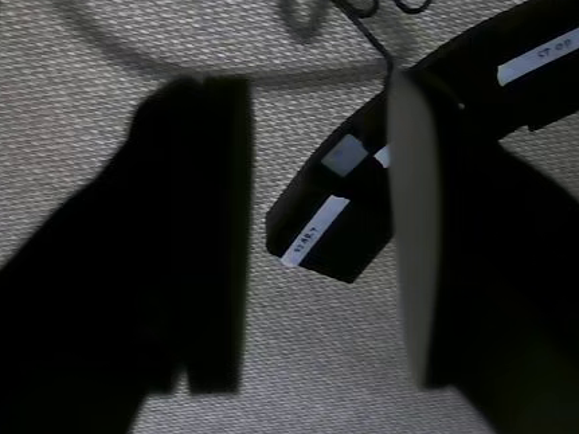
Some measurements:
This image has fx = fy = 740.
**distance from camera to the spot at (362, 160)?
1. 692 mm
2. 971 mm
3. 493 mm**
1.

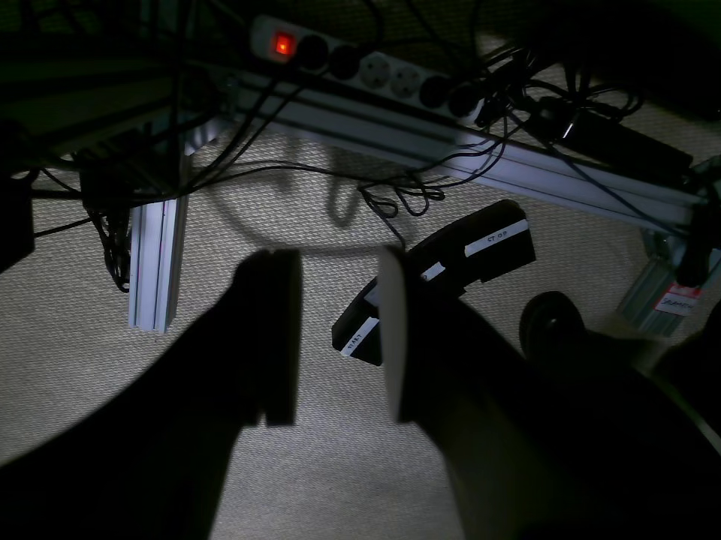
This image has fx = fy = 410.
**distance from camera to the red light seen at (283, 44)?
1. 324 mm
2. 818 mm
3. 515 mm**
3.

